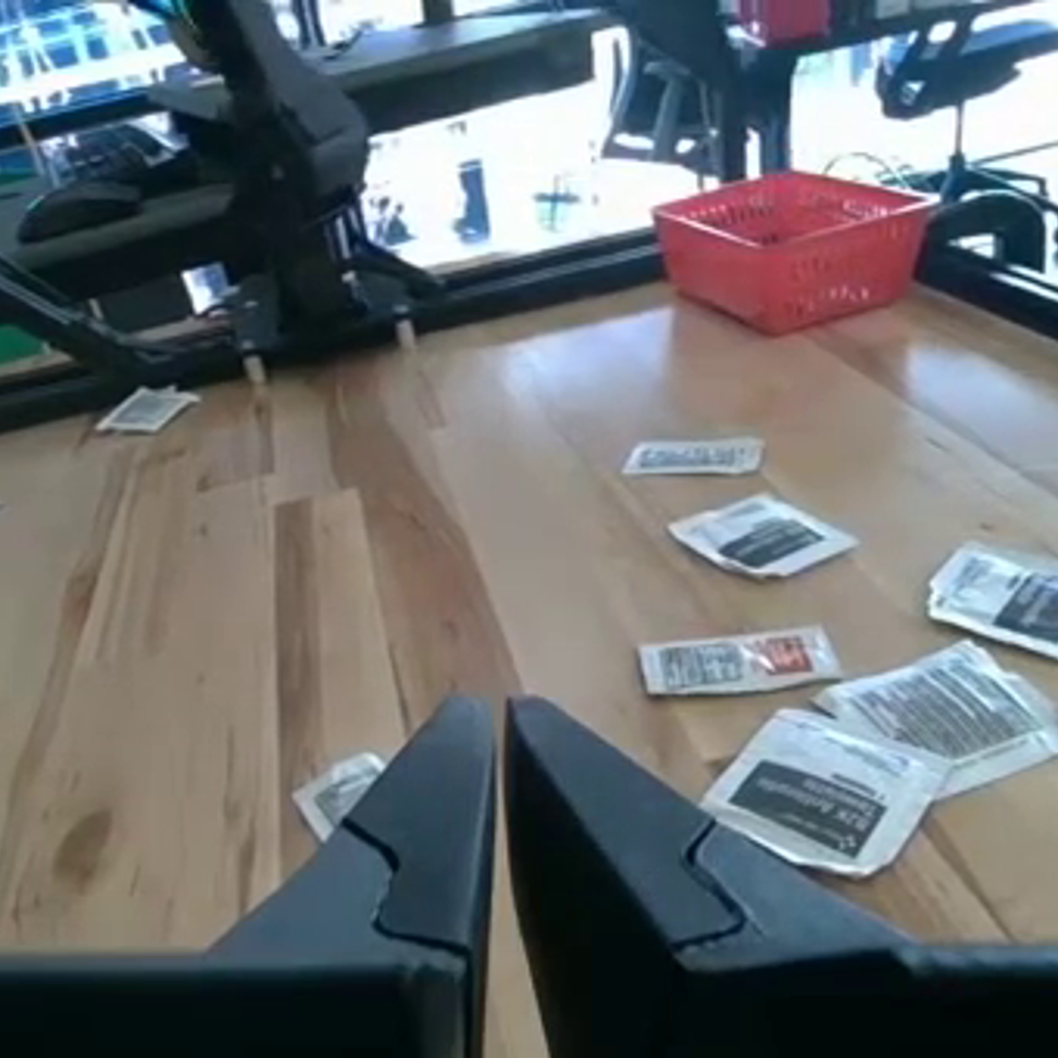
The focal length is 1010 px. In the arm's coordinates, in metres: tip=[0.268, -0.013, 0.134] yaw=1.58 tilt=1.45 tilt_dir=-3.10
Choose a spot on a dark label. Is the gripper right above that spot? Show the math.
Dark label: pixel (782, 795)
Spot straight below the gripper: below the image
Error right in the image ≈ 0.064 m
Error up in the image ≈ 0.134 m
Image right, in the arm's axes = (cos(yaw), sin(yaw)) = (cos(1.58), sin(1.58)) = (-0.009, 1.000)
Image up, in the arm's axes = (-sin(yaw), cos(yaw)) = (-1.000, -0.009)
Move = error right × image right + error up × image up = 0.064 × (-0.009, 1.000) + 0.134 × (-1.000, -0.009) = (-0.135, 0.063) m
Goal = tip + move = (0.268, -0.013) + (-0.135, 0.063) = (0.133, 0.050) m
Distance to move = √((-0.135)² + 0.063²) = 0.149 m
Lined up (within 0.02 m)? 0.149 ≥ 0.02, so no
